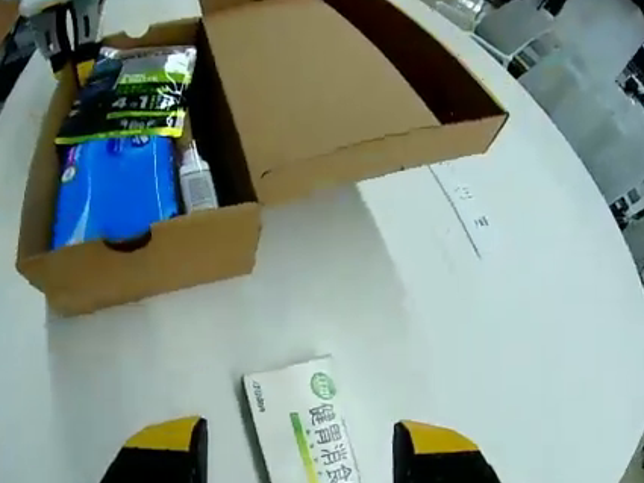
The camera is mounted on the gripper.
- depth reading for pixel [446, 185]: 0.314 m
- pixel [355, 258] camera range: 0.248 m
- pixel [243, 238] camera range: 0.171 m
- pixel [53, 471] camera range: 0.116 m
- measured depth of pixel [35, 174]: 0.149 m
